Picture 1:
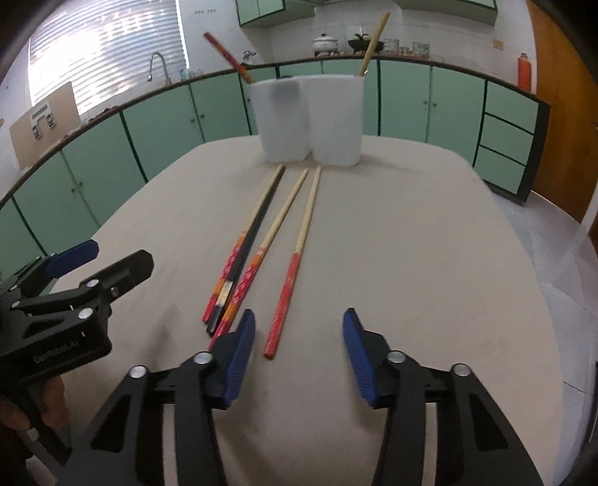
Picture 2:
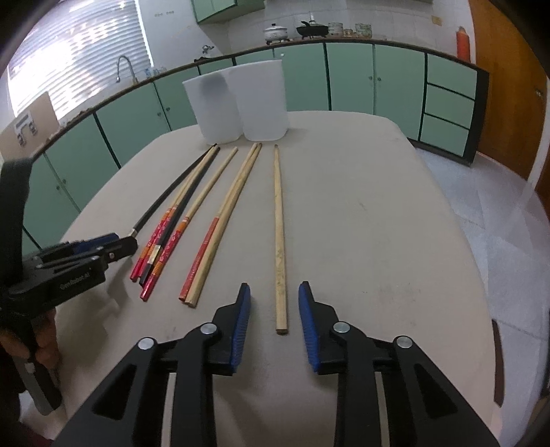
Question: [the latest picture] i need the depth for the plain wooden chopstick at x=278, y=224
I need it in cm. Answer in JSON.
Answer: {"value_cm": 17.0}

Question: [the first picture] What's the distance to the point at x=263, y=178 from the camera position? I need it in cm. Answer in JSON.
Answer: {"value_cm": 28.2}

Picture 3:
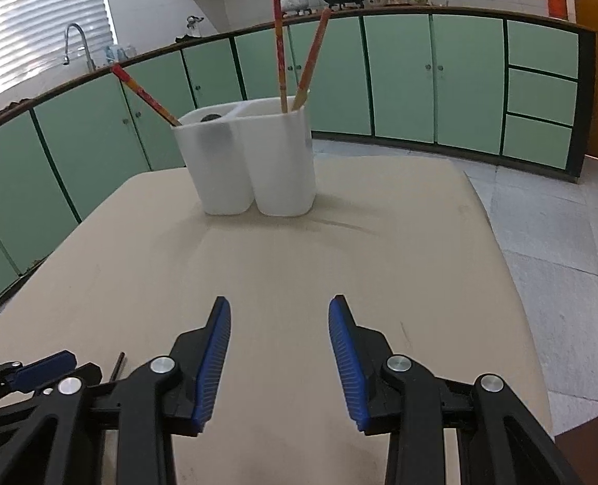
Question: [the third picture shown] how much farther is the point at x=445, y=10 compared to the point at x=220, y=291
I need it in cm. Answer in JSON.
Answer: {"value_cm": 77.7}

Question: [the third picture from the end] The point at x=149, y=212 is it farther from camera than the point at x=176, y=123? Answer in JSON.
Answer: {"value": false}

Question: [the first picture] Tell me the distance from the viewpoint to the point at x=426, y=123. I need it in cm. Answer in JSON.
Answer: {"value_cm": 117.3}

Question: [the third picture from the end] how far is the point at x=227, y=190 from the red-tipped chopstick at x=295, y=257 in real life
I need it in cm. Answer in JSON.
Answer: {"value_cm": 16.0}

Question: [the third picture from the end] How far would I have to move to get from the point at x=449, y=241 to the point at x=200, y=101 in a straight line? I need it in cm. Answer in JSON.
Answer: {"value_cm": 167.4}

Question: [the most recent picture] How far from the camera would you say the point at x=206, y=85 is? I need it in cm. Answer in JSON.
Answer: {"value_cm": 175.7}

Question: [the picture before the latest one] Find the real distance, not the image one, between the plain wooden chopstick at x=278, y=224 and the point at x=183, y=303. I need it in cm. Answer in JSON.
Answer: {"value_cm": 9.6}

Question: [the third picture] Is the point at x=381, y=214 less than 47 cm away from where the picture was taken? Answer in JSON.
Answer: {"value": true}

